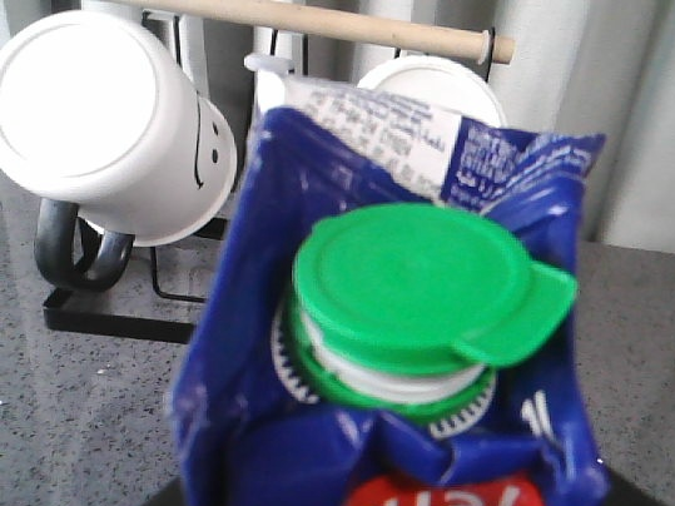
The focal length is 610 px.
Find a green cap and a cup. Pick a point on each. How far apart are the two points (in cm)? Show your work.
Green cap: at (413, 288), depth: about 6.9 cm
Cup: at (109, 134), depth: about 25.8 cm
Offset across the image: about 13.7 cm
Depth offset = 25.8 - 6.9 = 18.9 cm
Distance = sqrt(offset across the image^2 + depth offset^2) = sqrt(13.7^2 + 18.9^2) = 23.3 cm
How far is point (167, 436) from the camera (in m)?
0.297
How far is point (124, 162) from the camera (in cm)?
25.4
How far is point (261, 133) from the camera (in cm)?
7.8
